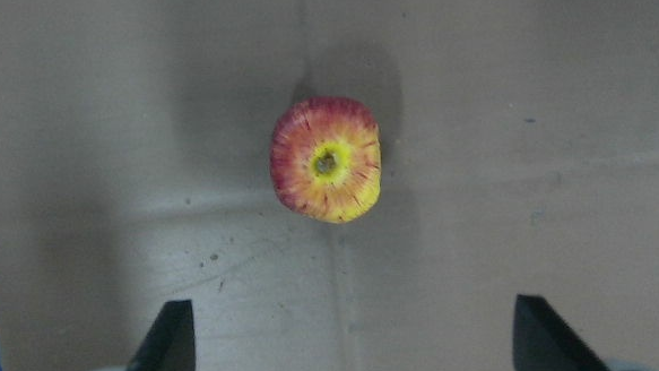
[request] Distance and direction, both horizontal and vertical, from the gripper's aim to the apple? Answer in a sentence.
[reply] The horizontal and vertical correction to target the apple is 0.5 cm to the left and 3.9 cm up.
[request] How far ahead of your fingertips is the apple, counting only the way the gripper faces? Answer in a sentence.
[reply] Along the gripper's pointing direction, the apple lies ahead of the fingertips by 11.5 cm.
